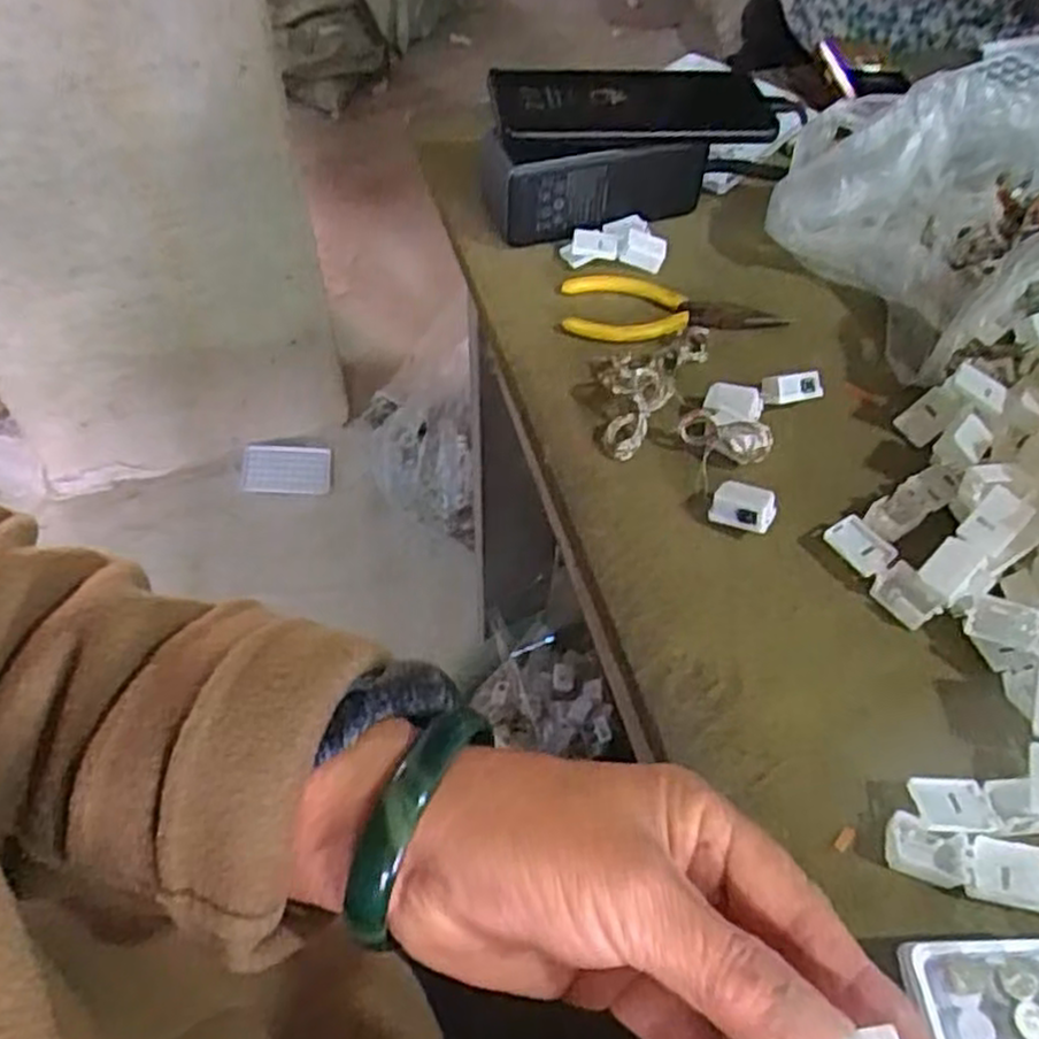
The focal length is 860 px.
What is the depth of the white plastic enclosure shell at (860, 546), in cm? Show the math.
Opposite edges: (834, 523), (886, 570)
Physical size across the line of sight ≈ 3.1 cm
Size in the image = √((886 - 834)² + (570 - 523)²) = 70 px
Distance from the camera = focal length · physical size / size in the image = 860 · 3.1 / 70 = 38.1 cm
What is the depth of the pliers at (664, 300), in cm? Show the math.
Opposite edges: (559, 323), (788, 322)
Physical size across the line of sight ≈ 12.8 cm
Size in the image = √((788 - 559)² + (323 - 322)²) = 229 px
Distance from the camera = focal length · physical size / size in the image = 860 · 12.8 / 229 = 48.1 cm
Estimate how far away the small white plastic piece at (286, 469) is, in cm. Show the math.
Opposite edges: (241, 468), (331, 471)
Physical size across the line of sight ≈ 13.7 cm
Size in the image = √((331 - 241)² + (471 - 468)²) = 90 px
Distance from the camera = focal length · physical size / size in the image = 860 · 13.7 / 90 = 130.9 cm
